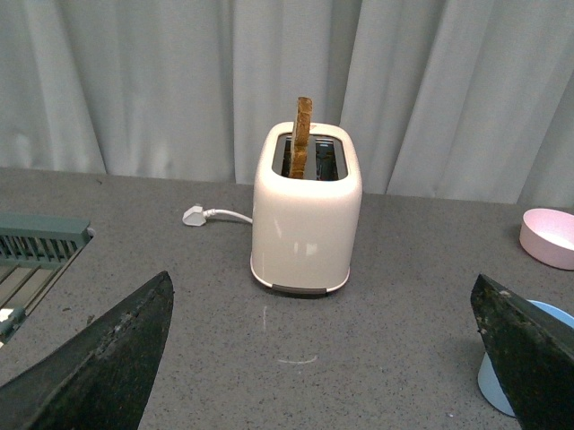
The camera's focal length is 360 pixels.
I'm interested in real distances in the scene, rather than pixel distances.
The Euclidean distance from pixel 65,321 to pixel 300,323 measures 28.2 cm.
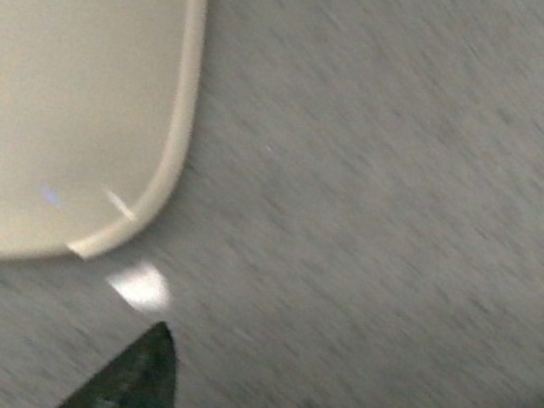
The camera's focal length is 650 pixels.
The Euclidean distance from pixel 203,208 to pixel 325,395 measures 9.3 cm.
